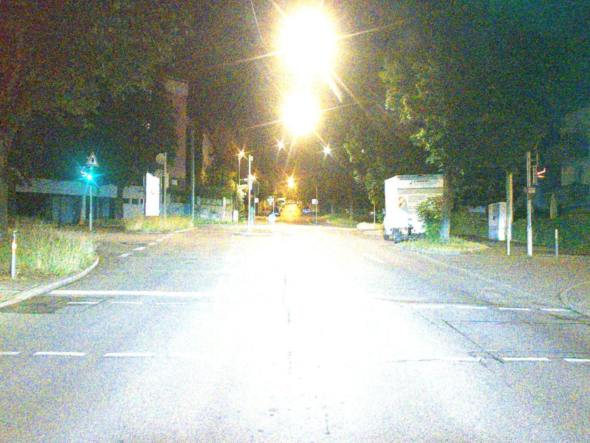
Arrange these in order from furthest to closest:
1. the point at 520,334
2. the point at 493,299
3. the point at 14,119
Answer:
the point at 14,119
the point at 493,299
the point at 520,334

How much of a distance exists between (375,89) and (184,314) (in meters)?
34.4

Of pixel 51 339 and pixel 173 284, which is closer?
pixel 51 339

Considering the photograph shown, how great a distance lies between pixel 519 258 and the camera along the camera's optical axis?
22309mm

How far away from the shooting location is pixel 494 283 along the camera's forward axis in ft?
50.0

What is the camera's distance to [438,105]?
3009cm

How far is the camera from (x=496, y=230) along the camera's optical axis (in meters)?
32.8

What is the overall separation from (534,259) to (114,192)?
46798 mm

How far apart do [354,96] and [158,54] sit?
2203 centimetres

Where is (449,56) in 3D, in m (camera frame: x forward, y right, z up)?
(27.07, 6.05, 6.14)

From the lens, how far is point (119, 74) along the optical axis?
22302mm

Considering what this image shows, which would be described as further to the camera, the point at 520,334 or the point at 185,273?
the point at 185,273

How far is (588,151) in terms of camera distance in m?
43.5

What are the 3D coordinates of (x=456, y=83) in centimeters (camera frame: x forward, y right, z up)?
(2488, 583, 471)

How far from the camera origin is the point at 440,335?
28.6ft

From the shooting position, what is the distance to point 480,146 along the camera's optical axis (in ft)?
93.2

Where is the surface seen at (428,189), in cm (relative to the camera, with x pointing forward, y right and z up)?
(3152, 605, 138)

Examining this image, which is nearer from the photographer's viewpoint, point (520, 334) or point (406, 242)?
point (520, 334)

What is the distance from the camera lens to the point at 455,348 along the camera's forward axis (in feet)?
25.9

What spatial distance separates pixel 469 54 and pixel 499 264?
27.0ft

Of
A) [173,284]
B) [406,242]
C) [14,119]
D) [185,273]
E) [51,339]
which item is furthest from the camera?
[406,242]

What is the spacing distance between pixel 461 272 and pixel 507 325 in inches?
339

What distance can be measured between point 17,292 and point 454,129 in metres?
18.2
